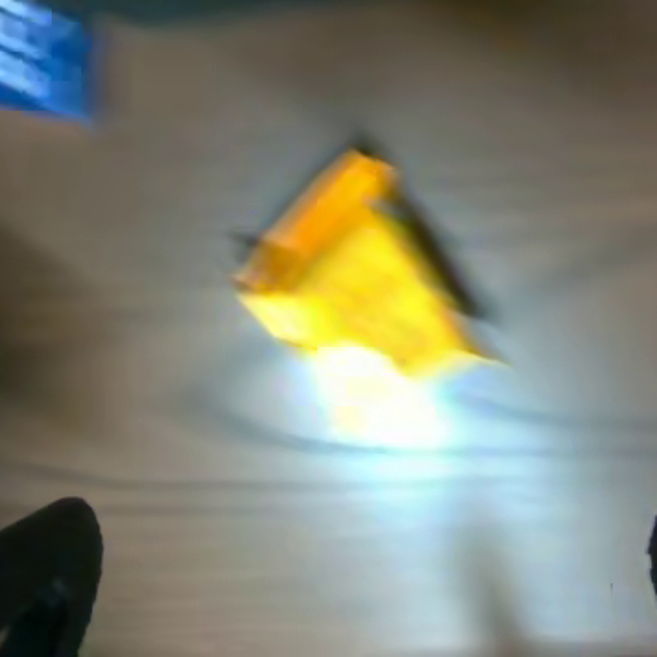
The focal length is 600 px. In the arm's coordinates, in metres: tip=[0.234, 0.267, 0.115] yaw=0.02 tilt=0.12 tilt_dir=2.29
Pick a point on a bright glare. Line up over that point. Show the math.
Bright glare: pixel (370, 397)
Spot straight below the gripper: (396, 326)
Error right in the image: about -0.009 m
Error up in the image: about -0.026 m
Image right, in the arm's axes = (cos(yaw), sin(yaw)) = (cos(0.02), sin(0.02)) = (1.000, 0.020)
Image up, in the arm's axes = (-sin(yaw), cos(yaw)) = (-0.020, 1.000)
Move = error right * image right + error up * image up = -0.009 * (1.000, 0.020) + (-0.026) * (-0.020, 1.000) = (-0.008, -0.026) m
New position = tip + move = (0.234, 0.267) + (-0.008, -0.026) = (0.226, 0.241) m
Distance to move = sqrt((-0.008)^2 + (-0.026)^2) = 0.027 m
Lined up to begin with (within 0.02 m)? 0.027 >= 0.02, so no
